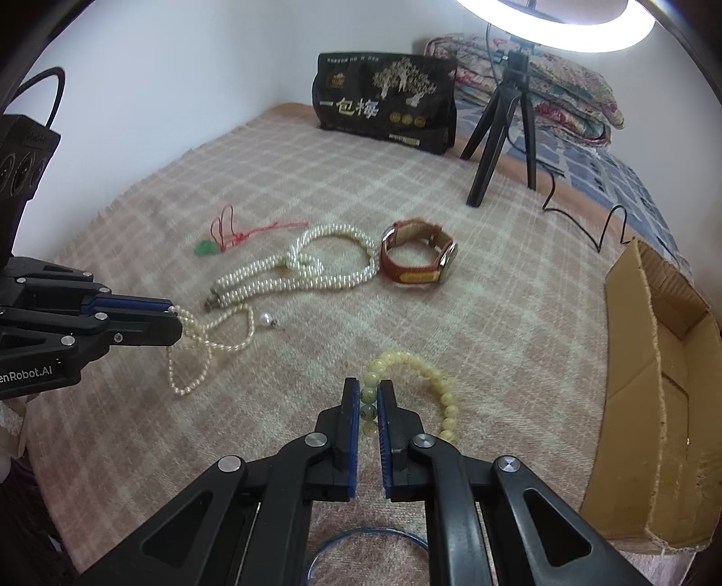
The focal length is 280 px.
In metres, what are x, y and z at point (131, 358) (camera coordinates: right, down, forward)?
(-0.178, 0.035, 0.156)

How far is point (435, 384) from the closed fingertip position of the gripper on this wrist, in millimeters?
46

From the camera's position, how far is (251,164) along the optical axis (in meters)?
0.32

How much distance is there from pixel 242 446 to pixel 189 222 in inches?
9.40

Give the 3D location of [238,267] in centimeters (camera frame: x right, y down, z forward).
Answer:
(-10.1, -3.6, 20.6)

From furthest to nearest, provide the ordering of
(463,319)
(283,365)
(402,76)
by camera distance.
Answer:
(402,76), (463,319), (283,365)

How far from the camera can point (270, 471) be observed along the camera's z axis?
0.07 meters

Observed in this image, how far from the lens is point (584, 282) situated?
0.675 feet

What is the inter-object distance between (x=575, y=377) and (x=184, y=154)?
62.6 cm

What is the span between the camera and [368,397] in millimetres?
117

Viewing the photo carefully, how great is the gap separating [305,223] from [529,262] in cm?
20.6

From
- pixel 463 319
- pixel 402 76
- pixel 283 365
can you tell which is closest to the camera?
pixel 283 365

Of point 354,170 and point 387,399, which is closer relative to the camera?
point 387,399

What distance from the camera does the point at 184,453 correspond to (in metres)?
0.12

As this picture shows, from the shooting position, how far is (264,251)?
0.22 m

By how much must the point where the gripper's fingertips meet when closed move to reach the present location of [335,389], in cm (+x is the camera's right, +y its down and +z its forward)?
(-1.7, 0.6, 2.2)

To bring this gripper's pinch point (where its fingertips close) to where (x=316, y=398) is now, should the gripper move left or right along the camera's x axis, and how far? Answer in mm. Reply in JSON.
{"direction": "left", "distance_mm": 27}

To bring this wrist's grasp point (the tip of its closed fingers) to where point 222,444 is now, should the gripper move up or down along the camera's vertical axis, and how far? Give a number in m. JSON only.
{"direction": "down", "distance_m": 0.038}

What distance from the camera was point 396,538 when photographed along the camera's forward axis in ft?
0.34

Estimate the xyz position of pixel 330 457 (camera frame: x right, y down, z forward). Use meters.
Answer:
(-0.010, 0.043, 0.074)

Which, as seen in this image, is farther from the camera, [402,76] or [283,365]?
[402,76]

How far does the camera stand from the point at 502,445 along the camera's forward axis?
13.0 cm

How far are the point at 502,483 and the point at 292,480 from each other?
2.17 inches

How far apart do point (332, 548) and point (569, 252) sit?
323 mm

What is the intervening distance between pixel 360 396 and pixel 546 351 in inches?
5.45

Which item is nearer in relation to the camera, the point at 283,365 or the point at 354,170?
the point at 283,365

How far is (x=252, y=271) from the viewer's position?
7.80 inches
